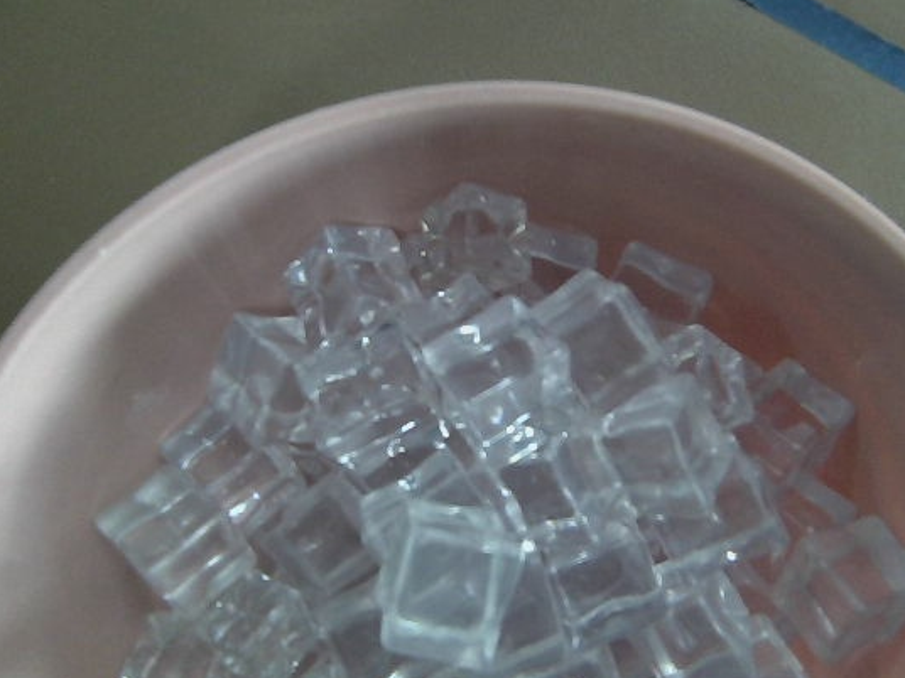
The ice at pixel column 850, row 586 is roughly 0.03 m across.
